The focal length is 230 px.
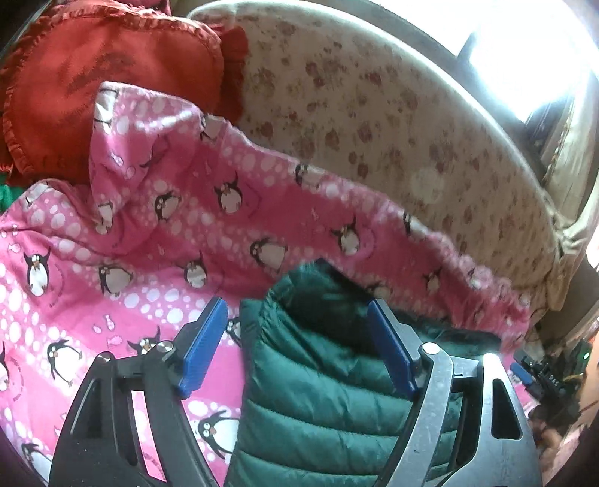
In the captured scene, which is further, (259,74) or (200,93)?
(259,74)

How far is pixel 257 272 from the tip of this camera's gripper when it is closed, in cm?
20.6

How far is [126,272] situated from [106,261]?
33mm

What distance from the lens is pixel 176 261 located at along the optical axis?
0.29 m

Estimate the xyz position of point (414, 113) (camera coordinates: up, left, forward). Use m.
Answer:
(0.231, -0.207, 0.317)

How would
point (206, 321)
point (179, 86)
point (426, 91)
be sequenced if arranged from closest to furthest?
1. point (206, 321)
2. point (179, 86)
3. point (426, 91)

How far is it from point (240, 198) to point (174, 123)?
0.14 meters

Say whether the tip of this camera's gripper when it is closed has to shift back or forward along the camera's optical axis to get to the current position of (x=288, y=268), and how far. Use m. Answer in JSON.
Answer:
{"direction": "forward", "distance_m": 0.198}

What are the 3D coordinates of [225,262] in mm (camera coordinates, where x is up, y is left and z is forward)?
(-24, 101, 321)

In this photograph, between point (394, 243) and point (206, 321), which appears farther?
point (394, 243)

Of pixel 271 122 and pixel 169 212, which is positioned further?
pixel 271 122

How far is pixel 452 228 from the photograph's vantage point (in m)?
0.37

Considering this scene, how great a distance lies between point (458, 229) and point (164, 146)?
1.654 ft

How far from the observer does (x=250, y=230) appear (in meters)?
0.32

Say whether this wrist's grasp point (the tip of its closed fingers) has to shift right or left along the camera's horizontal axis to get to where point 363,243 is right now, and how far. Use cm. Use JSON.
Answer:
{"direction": "right", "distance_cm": 10.1}

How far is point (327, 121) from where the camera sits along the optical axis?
1.073ft

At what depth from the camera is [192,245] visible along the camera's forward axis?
308 millimetres

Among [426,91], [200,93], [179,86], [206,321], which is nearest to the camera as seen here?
[206,321]

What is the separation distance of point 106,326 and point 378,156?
17.70 inches

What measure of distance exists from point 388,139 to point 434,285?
0.27m

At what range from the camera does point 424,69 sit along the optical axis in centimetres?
29.4

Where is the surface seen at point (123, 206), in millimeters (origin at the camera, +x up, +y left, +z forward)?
(51, 226, 237)

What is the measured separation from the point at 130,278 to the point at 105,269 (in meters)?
0.04

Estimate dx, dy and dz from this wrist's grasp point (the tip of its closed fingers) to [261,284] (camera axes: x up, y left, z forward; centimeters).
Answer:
(-2.1, 5.1, 19.9)

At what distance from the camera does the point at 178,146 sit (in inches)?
10.19

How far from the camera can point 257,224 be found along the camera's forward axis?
1.055 feet

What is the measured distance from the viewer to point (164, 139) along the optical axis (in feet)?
0.76
